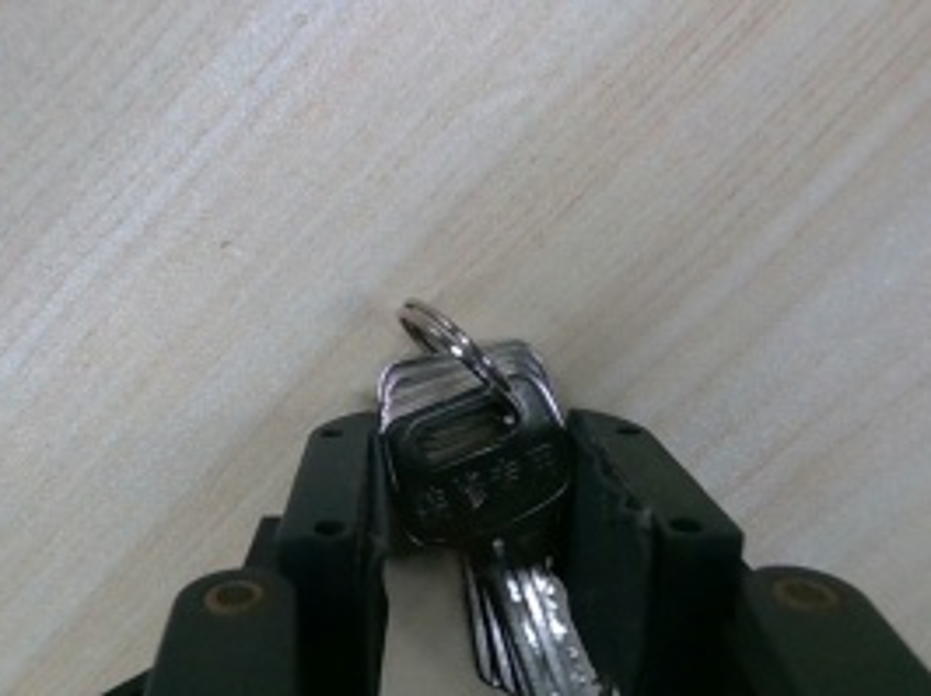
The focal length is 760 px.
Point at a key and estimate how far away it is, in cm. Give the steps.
Position in the image: (477, 452)
Endpoints: (462, 335), (505, 689)
Span in pixels = sqrt((505 - 462)^2 + (689 - 335)^2) = 357 px
Real span: about 4.5 cm
Distance = focal length * real span / span in pixels = 760 * 4.5 / 357 = 9.6 cm
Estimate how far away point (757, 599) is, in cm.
6.7
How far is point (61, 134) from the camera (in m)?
0.10
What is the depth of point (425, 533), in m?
0.09
